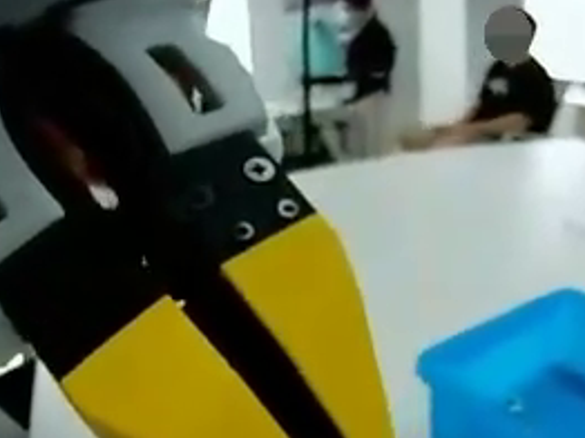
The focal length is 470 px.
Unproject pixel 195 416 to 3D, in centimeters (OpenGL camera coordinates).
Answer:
(-1.5, -2.7, -6.4)

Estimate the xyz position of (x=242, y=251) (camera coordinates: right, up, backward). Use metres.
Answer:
(-0.008, -0.005, -0.080)

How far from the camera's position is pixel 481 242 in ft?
1.513

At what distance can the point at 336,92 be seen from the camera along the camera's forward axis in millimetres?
2394

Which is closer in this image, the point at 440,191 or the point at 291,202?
the point at 291,202

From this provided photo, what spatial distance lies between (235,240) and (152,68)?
45 mm

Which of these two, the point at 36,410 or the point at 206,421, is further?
the point at 36,410

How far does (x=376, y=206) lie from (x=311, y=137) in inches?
61.85

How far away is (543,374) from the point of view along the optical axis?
243 mm

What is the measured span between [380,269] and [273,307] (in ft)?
1.181

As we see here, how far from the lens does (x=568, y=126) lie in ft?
9.094

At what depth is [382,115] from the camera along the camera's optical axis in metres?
2.474

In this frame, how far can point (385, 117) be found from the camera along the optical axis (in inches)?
98.00

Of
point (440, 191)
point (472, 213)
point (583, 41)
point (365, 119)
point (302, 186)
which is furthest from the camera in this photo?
point (583, 41)

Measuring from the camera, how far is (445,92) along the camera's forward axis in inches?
146.59

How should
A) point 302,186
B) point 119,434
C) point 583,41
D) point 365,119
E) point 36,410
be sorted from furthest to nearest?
point 583,41
point 365,119
point 302,186
point 36,410
point 119,434

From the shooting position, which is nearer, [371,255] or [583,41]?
[371,255]

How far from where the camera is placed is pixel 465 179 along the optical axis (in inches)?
27.49

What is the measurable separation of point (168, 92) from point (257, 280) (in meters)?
0.046

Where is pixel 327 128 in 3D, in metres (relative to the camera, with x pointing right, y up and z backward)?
(0.149, 0.447, -2.319)

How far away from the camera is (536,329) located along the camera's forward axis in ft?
0.773
